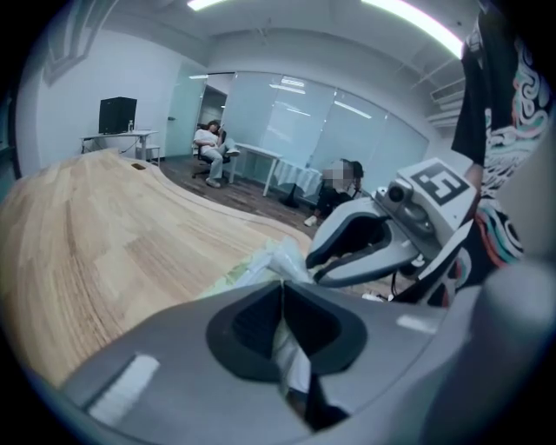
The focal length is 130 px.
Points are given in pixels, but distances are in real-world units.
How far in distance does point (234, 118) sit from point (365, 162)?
305.6cm

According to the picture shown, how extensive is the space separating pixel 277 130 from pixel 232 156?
3.636 ft

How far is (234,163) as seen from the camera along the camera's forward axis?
2315 millimetres

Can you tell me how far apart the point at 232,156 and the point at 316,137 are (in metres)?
1.666

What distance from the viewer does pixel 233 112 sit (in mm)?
2482

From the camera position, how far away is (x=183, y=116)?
2288 millimetres

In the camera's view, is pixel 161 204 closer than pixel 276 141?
Yes

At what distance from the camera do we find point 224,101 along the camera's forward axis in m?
2.519

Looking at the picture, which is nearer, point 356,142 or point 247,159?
point 356,142

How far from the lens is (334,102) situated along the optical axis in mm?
1973

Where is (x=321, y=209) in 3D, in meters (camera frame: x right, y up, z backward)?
(0.707, 0.137, -2.148)

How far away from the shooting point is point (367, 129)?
78.92 inches

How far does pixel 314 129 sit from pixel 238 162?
5.958ft

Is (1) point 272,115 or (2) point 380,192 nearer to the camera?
(2) point 380,192

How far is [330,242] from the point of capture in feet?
0.406

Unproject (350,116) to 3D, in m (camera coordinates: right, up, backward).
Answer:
(1.379, 1.983, -1.996)

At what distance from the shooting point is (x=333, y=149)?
233.7 cm

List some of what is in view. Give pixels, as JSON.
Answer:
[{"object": "wet wipe", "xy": [286, 353]}]
